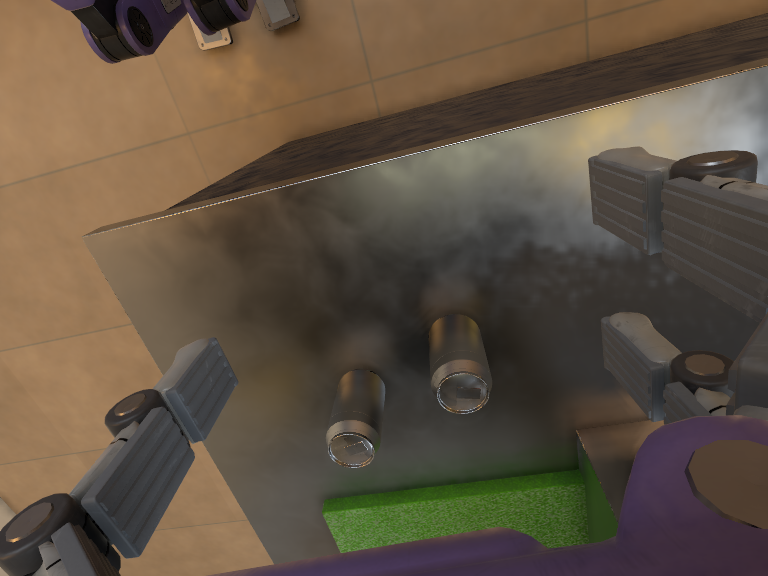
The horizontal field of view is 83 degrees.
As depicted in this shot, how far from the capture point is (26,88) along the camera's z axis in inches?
52.21

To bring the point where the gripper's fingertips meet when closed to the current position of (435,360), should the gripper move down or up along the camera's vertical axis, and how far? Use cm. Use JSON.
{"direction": "down", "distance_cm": 6.8}

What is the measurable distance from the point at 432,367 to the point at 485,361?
5.6cm

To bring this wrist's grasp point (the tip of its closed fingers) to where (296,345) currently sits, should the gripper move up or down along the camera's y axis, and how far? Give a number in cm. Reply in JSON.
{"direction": "down", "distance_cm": 6.6}

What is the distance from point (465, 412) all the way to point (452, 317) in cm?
11.4

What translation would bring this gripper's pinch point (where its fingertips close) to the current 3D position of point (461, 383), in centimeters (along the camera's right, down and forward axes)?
(7.2, 8.7, 28.9)

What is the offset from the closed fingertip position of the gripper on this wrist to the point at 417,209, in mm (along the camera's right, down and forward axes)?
(31, -97, 331)

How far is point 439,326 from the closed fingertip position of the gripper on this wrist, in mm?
369

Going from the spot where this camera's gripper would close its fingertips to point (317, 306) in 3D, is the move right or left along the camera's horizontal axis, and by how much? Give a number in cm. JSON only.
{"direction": "left", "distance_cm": 9.0}

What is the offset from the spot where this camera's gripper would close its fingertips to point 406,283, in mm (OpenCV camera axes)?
(21, -16, 372)

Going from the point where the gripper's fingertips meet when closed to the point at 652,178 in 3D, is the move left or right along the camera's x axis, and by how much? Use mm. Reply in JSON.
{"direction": "right", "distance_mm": 54}

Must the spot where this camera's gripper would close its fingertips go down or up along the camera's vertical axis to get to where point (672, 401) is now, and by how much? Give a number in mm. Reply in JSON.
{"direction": "down", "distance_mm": 19}

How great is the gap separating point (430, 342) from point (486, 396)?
0.095 metres

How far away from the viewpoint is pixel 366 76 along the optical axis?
1250mm

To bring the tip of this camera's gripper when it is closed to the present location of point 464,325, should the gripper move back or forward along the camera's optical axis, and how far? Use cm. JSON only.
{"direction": "forward", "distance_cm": 35.2}

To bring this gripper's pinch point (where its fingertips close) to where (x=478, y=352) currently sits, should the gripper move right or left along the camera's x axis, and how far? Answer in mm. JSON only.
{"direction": "right", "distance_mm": 95}

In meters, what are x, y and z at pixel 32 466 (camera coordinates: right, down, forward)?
(-1.737, 0.882, 2.125)

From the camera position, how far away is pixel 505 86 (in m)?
1.141

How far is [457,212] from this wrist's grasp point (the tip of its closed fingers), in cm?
35.0

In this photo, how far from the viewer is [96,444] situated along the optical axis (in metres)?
2.024
